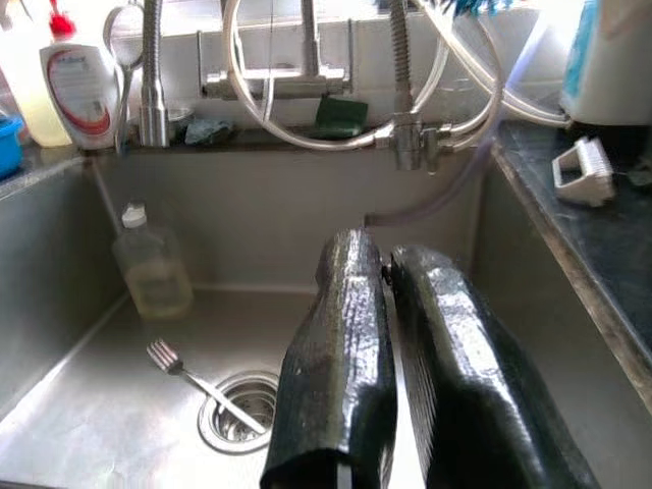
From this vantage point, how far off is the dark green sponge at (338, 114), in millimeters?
About 522 millimeters.
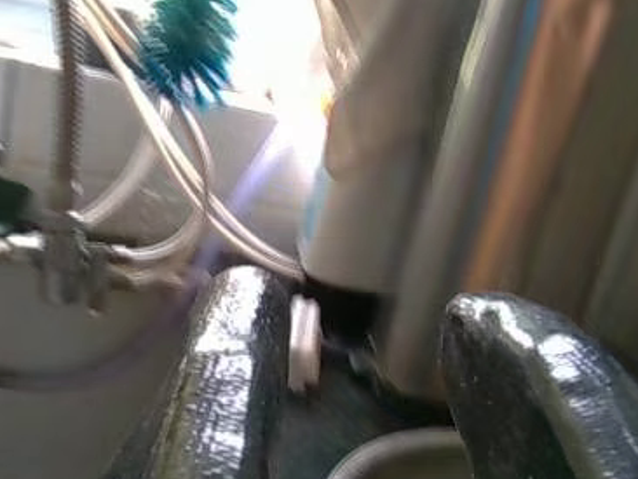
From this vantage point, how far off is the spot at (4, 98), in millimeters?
About 502 millimeters.
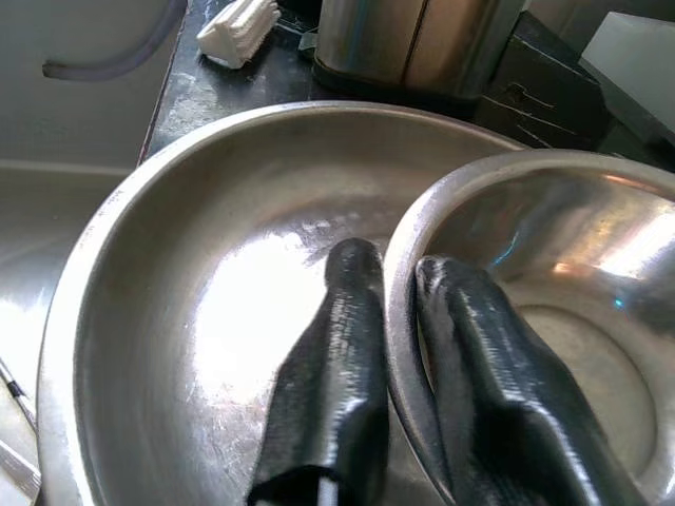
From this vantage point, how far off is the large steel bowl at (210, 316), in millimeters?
About 126 millimeters.
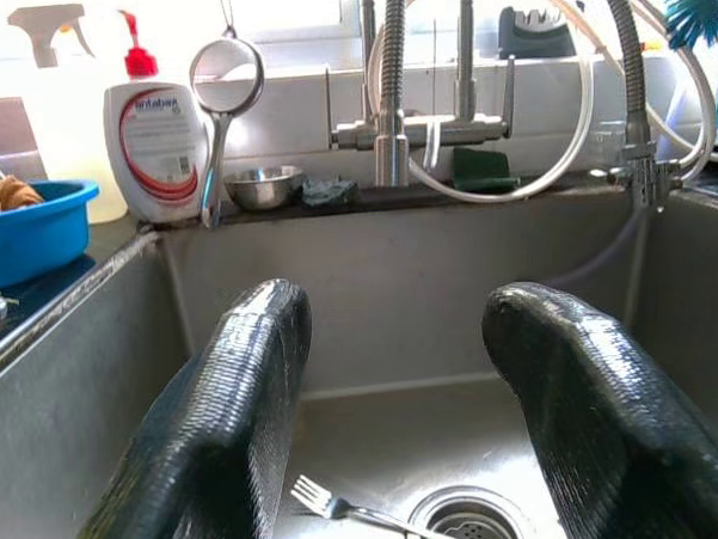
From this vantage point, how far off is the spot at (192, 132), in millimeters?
About 468 millimeters.
